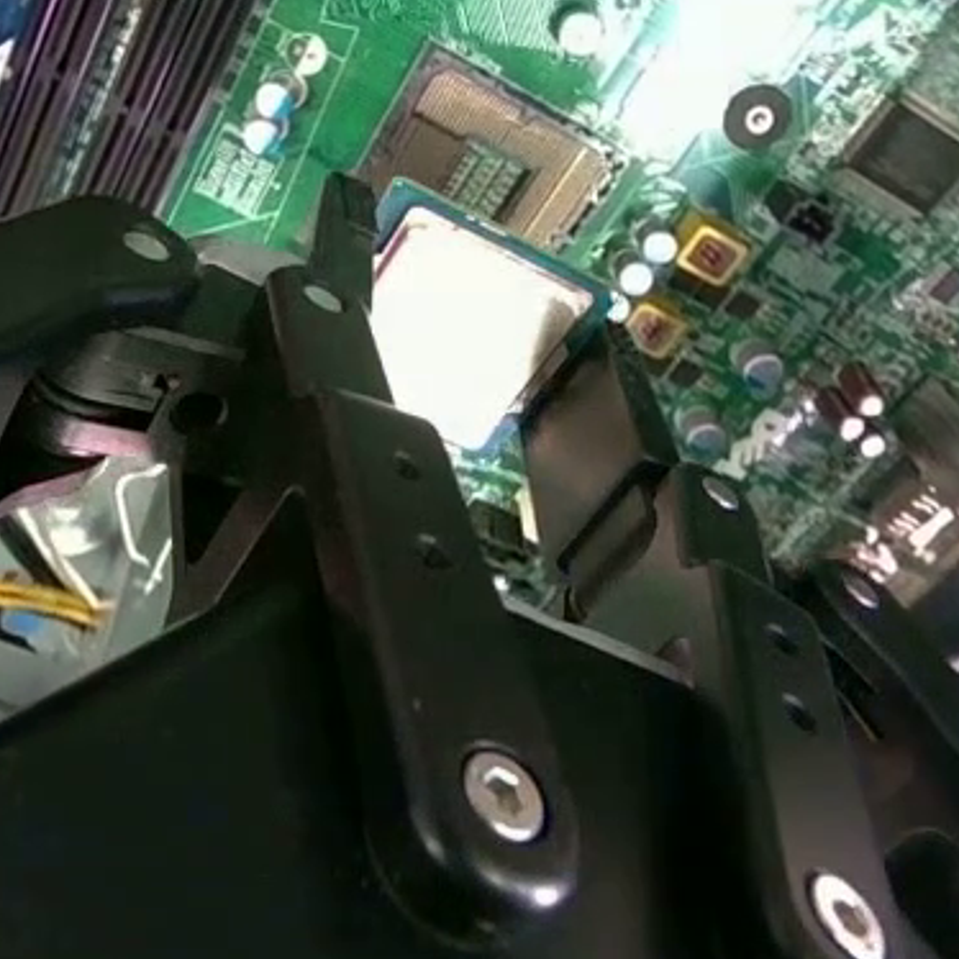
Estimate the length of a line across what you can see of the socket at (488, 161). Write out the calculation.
Real size ≈ 4.1 cm
Edges: (393, 108), (583, 215)
Size in the image = √((583 - 393)² + (215 - 108)²) = 218 px
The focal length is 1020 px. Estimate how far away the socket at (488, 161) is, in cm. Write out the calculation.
Depth = focal length × real size / size in the image = 1020 × 4.1 / 218 = 19.2 cm
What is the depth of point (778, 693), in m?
0.09
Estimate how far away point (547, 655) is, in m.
0.09
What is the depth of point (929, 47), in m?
0.17
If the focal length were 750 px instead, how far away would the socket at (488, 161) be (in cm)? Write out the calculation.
Depth = focal length × real size / size in the image = 750 × 4.1 / 218 = 14.1 cm
